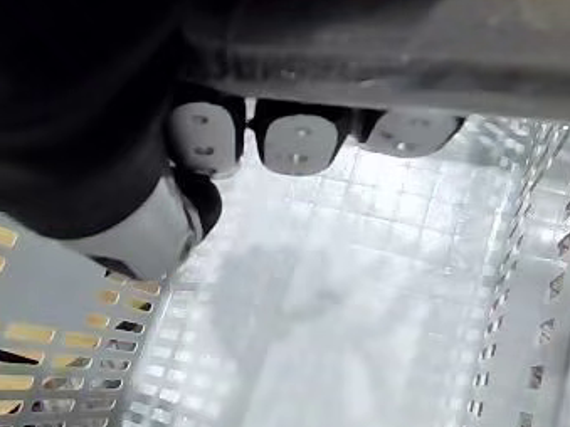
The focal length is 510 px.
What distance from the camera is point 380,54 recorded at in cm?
6.5

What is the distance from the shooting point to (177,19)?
0.218 ft

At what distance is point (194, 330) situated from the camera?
0.36 m

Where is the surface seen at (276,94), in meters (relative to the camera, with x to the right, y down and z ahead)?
(-0.001, -0.018, 0.076)

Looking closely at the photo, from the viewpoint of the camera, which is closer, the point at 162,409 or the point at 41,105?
the point at 41,105

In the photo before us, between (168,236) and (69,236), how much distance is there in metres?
0.02

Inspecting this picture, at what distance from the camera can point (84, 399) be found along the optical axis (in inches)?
12.40

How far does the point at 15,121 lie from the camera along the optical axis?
2.21 inches

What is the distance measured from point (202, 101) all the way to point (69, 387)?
10.99 inches

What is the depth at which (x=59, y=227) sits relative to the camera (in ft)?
0.27

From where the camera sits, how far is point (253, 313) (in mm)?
359

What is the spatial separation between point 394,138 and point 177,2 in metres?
0.05

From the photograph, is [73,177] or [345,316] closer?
[73,177]

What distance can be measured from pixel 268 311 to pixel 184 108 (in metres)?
0.28

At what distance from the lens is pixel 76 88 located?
5.7cm

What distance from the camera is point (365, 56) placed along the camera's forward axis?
66 millimetres

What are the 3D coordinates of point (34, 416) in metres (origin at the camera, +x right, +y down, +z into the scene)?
(-0.141, 0.115, 0.274)

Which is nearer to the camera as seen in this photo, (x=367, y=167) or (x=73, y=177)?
(x=73, y=177)

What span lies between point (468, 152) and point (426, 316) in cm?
11.2

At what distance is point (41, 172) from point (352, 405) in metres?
0.30

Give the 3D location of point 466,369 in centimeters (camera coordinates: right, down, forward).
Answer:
(10.3, 9.0, 32.2)
